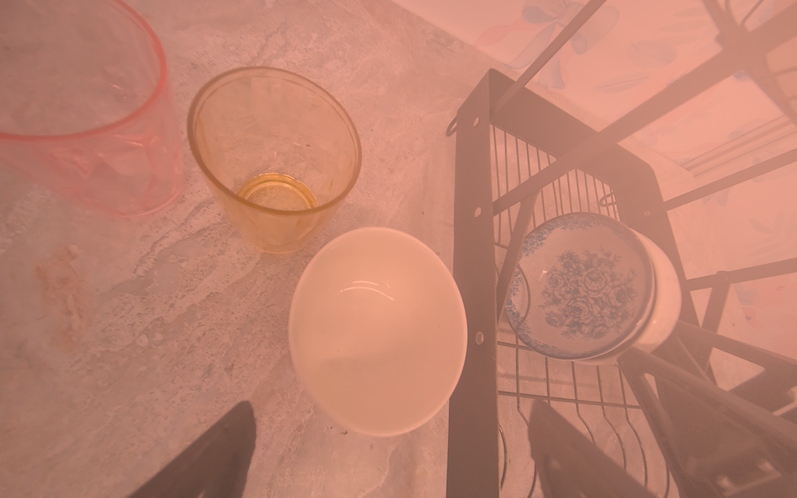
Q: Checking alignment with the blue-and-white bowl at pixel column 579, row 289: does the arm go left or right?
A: right
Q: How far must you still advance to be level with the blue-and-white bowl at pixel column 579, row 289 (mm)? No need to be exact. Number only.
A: 158
